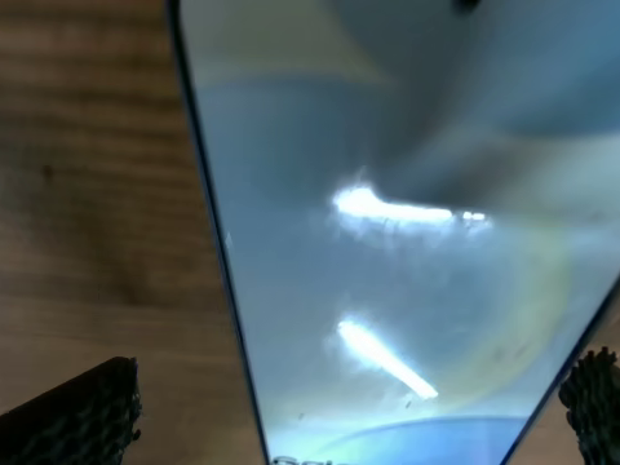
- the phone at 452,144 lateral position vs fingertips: Right: 0.02 m
